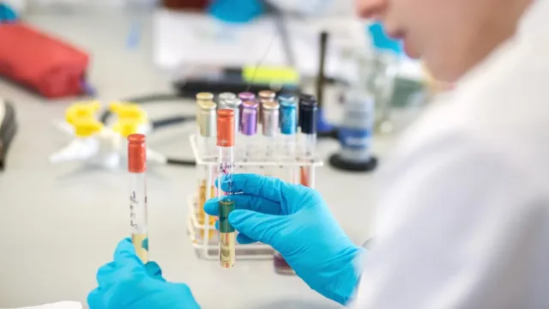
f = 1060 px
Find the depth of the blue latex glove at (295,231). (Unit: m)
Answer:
~0.95 metres
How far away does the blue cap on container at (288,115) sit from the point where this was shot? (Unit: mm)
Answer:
~1008 millimetres
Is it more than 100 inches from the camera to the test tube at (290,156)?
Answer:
nope
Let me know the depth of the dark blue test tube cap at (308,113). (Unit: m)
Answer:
~1.03 metres
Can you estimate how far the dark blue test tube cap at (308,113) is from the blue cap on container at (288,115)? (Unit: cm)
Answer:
~3 centimetres
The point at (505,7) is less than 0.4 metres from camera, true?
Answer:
nope
